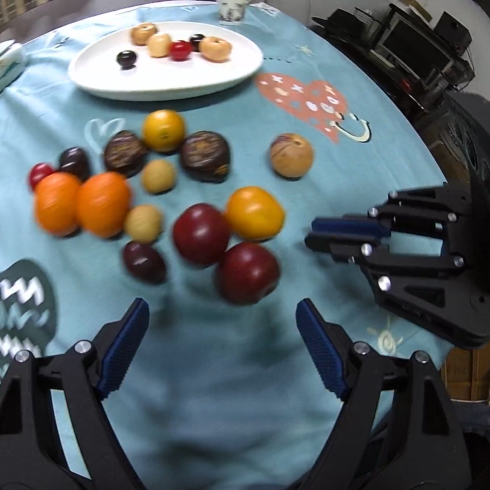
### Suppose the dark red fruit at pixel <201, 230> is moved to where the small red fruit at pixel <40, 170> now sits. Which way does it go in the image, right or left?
left

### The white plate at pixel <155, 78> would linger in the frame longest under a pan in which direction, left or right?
left

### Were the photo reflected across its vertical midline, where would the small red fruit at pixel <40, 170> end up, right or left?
right

